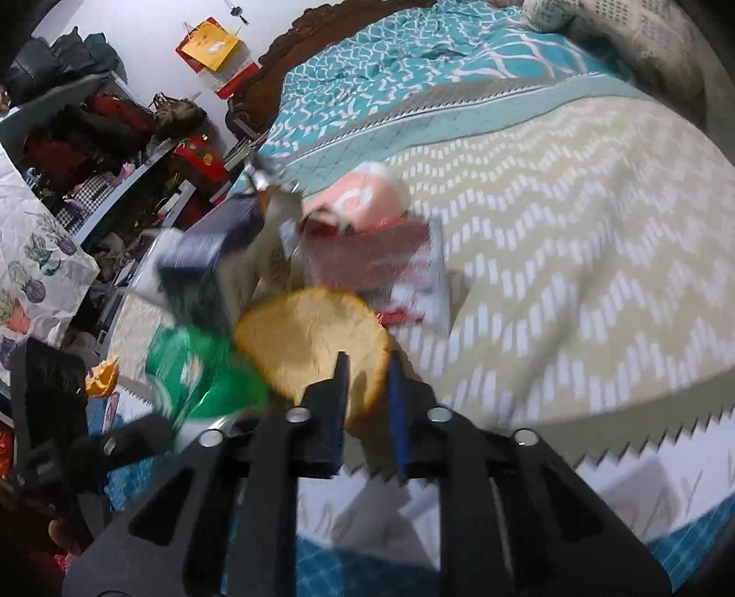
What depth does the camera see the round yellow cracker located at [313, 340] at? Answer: 0.131 metres
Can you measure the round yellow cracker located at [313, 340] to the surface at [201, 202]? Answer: 2.017 metres
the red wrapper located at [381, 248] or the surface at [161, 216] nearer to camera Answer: the red wrapper located at [381, 248]
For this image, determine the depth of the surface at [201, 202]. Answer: 1.665 metres
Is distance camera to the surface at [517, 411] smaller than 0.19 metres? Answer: yes
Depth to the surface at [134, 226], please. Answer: 1.189 metres
